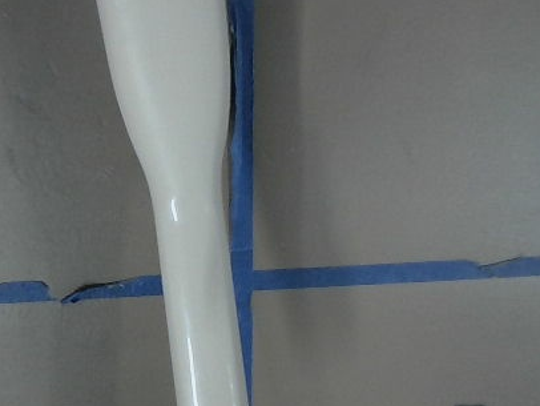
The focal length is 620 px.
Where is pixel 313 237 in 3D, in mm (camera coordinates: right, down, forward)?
(18, 15, 269)

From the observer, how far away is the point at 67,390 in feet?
0.901

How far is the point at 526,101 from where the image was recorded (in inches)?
10.44

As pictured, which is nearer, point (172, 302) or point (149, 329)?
point (172, 302)

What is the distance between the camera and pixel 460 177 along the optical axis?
272 mm

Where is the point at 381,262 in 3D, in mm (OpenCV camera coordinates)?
(49, 26, 279)

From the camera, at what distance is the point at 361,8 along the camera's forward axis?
0.789 feet

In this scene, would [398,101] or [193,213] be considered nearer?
[193,213]

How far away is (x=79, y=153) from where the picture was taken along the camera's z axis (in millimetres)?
241

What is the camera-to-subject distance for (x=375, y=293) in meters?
0.283

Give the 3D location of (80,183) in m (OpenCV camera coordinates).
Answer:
(-0.077, -0.008, 0.245)

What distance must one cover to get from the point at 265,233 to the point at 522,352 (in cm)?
14.2

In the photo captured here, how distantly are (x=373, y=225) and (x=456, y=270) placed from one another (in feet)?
0.154

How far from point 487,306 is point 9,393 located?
0.222 m

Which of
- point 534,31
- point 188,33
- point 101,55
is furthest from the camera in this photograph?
point 534,31

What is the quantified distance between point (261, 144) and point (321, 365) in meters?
0.110

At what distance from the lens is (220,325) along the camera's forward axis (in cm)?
19.7

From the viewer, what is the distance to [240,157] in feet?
0.824

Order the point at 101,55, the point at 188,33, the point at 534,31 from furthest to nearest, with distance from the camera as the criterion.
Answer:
the point at 534,31 → the point at 101,55 → the point at 188,33

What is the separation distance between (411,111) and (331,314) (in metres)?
0.096

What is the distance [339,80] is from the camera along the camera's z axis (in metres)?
0.248

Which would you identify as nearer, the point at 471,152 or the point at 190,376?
the point at 190,376

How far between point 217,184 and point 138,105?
0.114 ft
